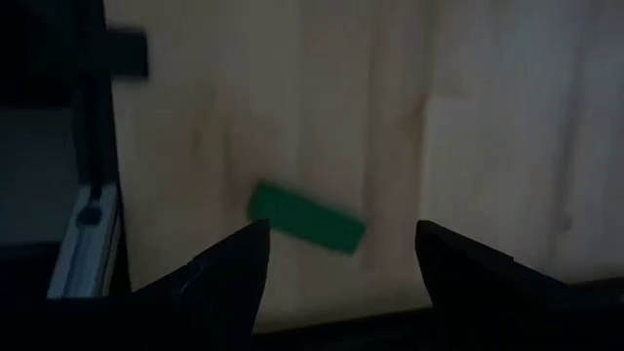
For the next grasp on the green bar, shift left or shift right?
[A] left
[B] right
[A] left
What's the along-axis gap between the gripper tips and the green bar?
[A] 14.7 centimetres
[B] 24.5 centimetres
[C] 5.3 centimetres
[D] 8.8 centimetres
[D] 8.8 centimetres
